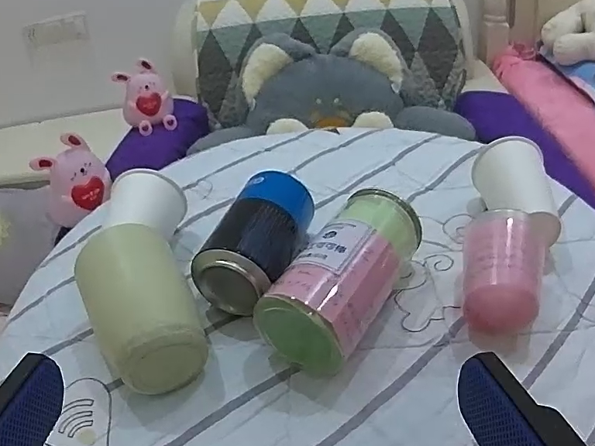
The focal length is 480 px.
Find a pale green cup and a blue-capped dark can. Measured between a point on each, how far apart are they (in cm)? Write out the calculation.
Pale green cup: pixel (136, 295), depth ≈ 28.9 cm
Blue-capped dark can: pixel (257, 238), depth ≈ 32.8 cm
Difference across the image ≈ 8.3 cm
Depth difference = 32.8 − 28.9 = 3.9 cm
Total distance = √(difference across the image² + depth difference²) = √(8.3² + 3.9²) = 9.2 cm
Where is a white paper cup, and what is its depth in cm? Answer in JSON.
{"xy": [510, 180], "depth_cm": 34.6}
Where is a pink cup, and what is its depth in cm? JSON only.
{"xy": [502, 252], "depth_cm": 27.8}
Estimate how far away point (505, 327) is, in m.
0.278
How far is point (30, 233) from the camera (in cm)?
101.4
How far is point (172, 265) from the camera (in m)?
0.321
